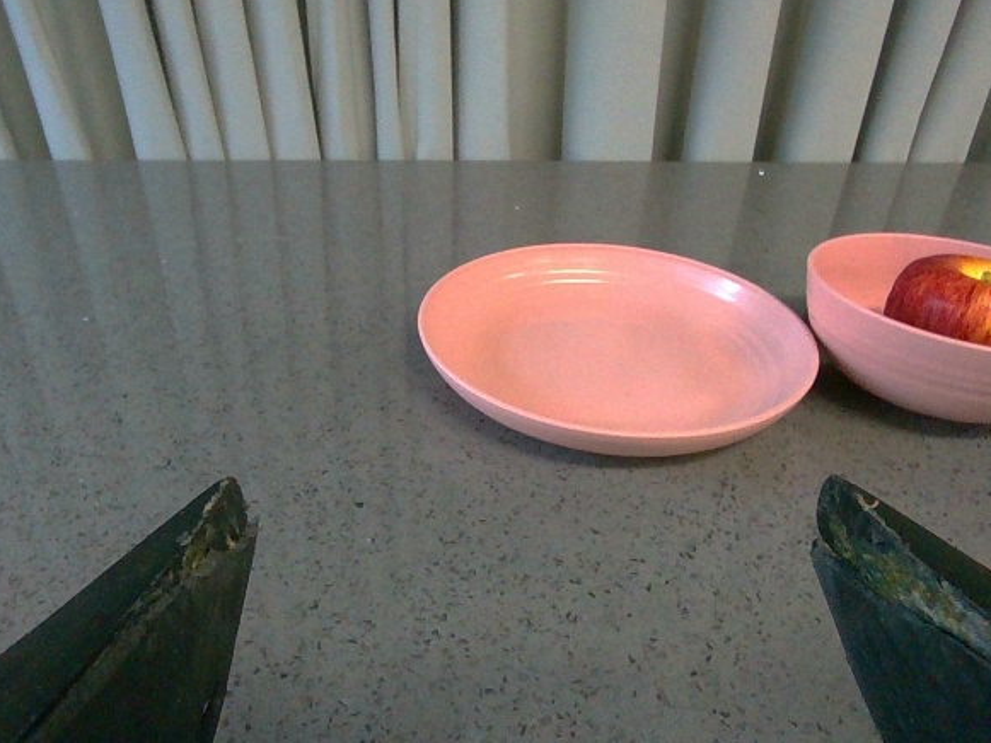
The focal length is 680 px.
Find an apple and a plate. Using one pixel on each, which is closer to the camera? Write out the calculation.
Apple: pixel (952, 299), depth ≈ 30.2 cm
Plate: pixel (621, 343), depth ≈ 36.9 cm
Depths: 30.2 < 36.9
Closer to the camera: apple
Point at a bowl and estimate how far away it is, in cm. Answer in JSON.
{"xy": [903, 353], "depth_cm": 28.2}
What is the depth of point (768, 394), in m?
0.313
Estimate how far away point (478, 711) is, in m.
0.192
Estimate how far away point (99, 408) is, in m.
0.322
